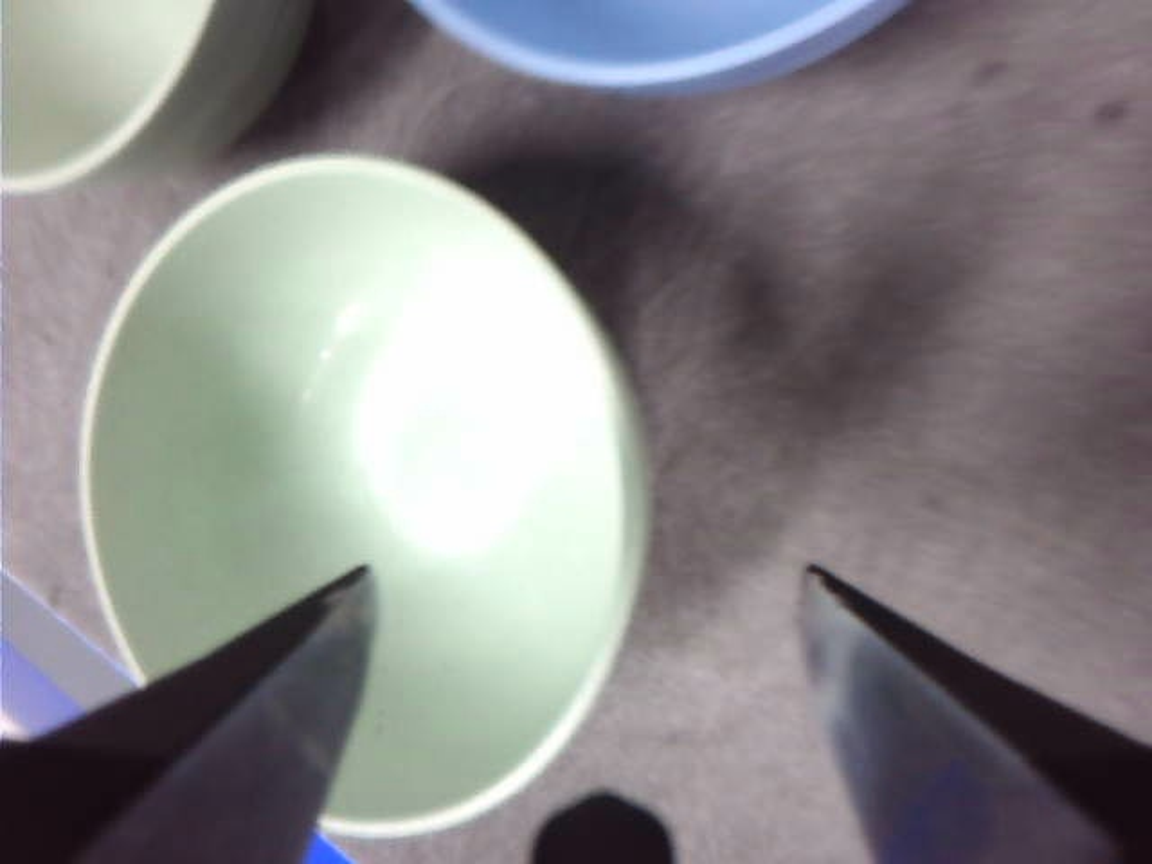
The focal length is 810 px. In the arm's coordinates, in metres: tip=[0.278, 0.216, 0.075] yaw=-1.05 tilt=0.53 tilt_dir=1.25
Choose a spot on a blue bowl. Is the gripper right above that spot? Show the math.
Blue bowl: pixel (702, 31)
Going straight down, the gripper lands at: (621, 571)
Gap right in the image ~ 0.005 m
Gap up in the image ~ 0.117 m
Image right, in the arm's axes = (cos(yaw), sin(yaw)) = (cos(-1.05), sin(-1.05)) = (0.498, -0.867)
Image up, in the arm's axes = (-sin(yaw), cos(yaw)) = (0.867, 0.498)
Move = gap right * image right + gap up * image up = 0.005 * (0.498, -0.867) + 0.117 * (0.867, 0.498) = (0.104, 0.054) m
New position = tip + move = (0.278, 0.216) + (0.104, 0.054) = (0.382, 0.270) m
Length of the move = sqrt(0.104**2 + 0.054**2) = 0.117 m
Lined up (within 0.02 m)? 0.117 >= 0.02, so no
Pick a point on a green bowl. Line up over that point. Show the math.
Green bowl: pixel (350, 373)
Going straight down, the gripper lands at: (621, 571)
Gap right in the image ~ -0.093 m
Gap up in the image ~ 0.042 m
Image right, in the arm's axes = (cos(yaw), sin(yaw)) = (cos(-1.05), sin(-1.05)) = (0.498, -0.867)
Image up, in the arm's axes = (-sin(yaw), cos(yaw)) = (0.867, 0.498)
Move = gap right * image right + gap up * image up = -0.093 * (0.498, -0.867) + 0.042 * (0.867, 0.498) = (-0.010, 0.102) m
New position = tip + move = (0.278, 0.216) + (-0.010, 0.102) = (0.268, 0.318) m
Length of the move = sqrt((-0.010)**2 + 0.102**2) = 0.102 m
Lined up before moving (within 0.02 m)? 0.102 >= 0.02, so no
